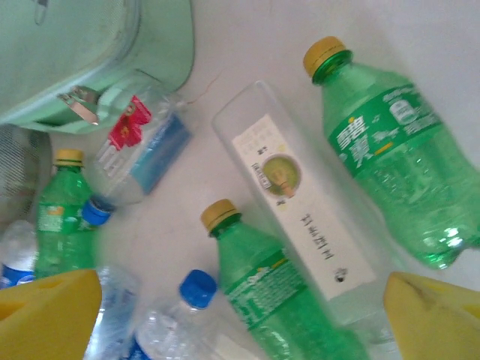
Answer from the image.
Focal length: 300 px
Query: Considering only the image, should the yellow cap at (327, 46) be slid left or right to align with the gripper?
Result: left
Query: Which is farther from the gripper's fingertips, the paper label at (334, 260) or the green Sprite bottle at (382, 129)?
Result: the green Sprite bottle
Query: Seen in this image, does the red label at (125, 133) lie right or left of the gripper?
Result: left
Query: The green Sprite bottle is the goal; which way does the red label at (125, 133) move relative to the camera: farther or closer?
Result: closer
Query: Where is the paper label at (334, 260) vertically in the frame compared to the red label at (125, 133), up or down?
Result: down
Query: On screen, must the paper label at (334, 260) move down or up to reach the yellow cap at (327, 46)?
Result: up
